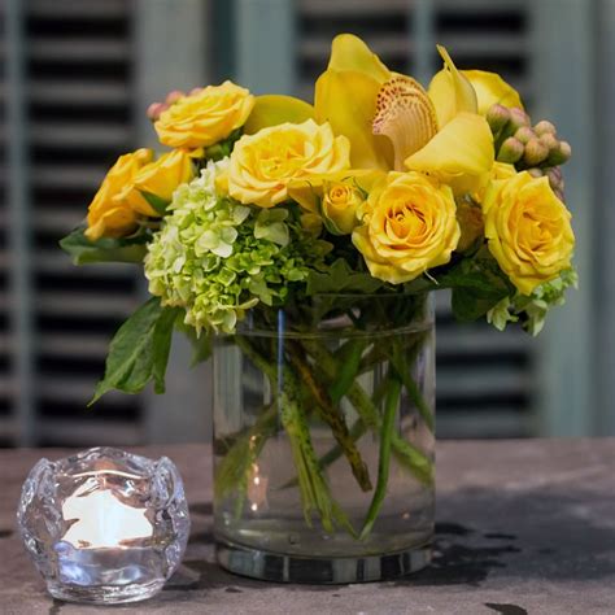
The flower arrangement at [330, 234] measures 25.3cm across.
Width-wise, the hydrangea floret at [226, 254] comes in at 8.9cm.
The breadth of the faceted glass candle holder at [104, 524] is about 7.9cm.
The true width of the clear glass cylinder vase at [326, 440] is 11.5cm.
